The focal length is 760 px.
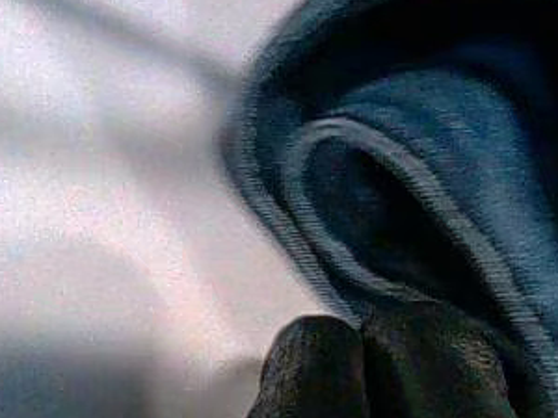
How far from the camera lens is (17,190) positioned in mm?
131

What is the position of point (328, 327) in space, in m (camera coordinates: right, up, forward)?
(0.006, -0.015, 0.091)

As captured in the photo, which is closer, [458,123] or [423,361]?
[423,361]

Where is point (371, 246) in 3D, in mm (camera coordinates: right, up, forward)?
(17, -7, 142)

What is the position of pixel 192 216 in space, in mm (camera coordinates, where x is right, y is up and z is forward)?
(-17, -2, 152)

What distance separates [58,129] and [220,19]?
0.206 feet

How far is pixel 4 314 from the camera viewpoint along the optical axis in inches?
4.66

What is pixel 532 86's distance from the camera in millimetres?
134

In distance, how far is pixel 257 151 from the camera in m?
0.148

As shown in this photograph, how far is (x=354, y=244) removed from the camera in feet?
0.467

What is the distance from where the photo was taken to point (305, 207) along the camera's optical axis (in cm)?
14.1

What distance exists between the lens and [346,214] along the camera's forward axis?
142 millimetres

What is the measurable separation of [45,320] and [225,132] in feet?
0.213

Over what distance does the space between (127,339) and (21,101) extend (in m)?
0.049

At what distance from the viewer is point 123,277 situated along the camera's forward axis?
0.135 meters

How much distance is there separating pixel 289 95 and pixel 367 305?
0.043m

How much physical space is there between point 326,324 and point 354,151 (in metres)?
0.051

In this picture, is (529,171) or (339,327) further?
(529,171)

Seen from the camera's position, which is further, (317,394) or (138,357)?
(138,357)

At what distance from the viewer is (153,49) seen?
169 mm
